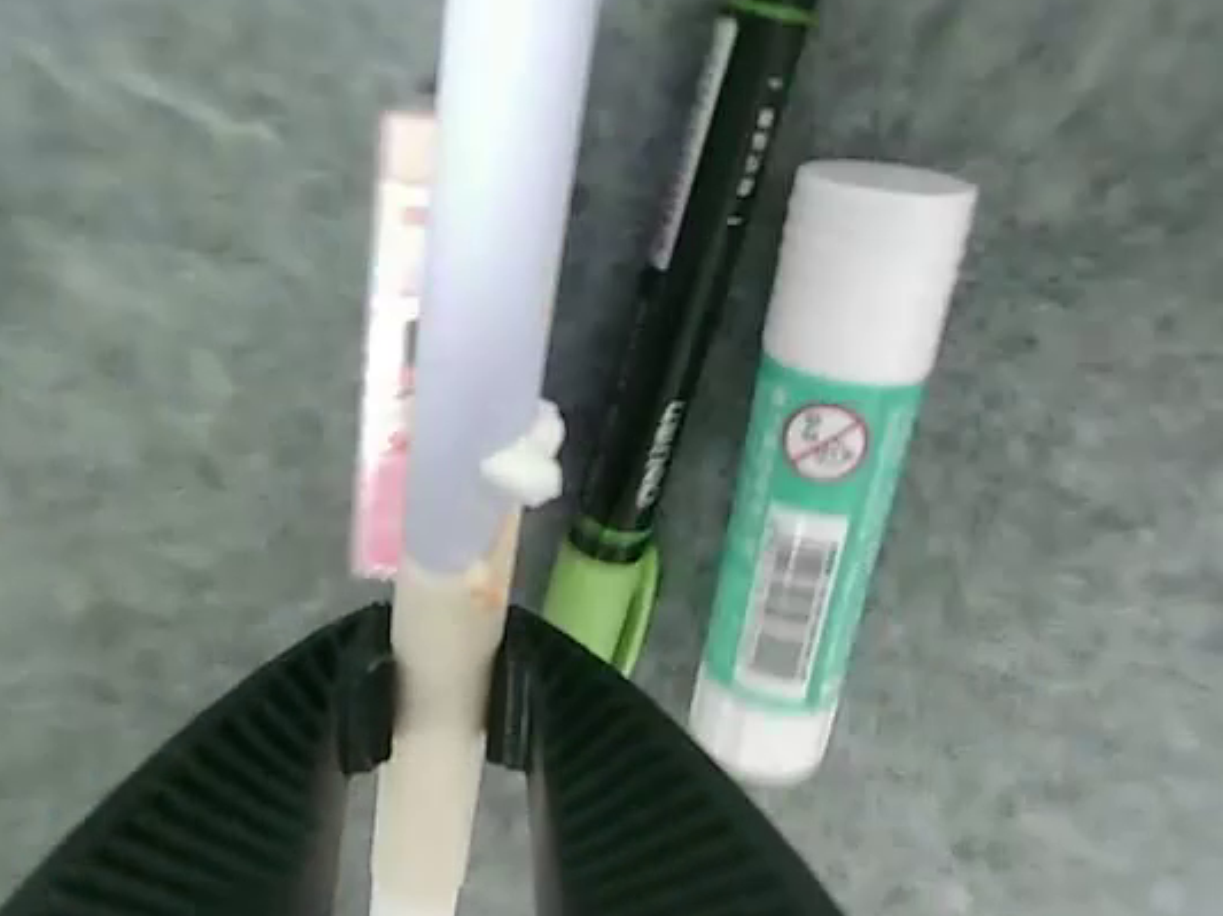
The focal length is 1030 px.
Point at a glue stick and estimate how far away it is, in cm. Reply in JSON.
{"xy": [873, 230], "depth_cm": 11.3}
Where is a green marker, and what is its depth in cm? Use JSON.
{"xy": [604, 581], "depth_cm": 14.4}
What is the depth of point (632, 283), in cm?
13.7
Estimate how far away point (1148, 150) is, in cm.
12.7
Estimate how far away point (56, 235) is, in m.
0.14
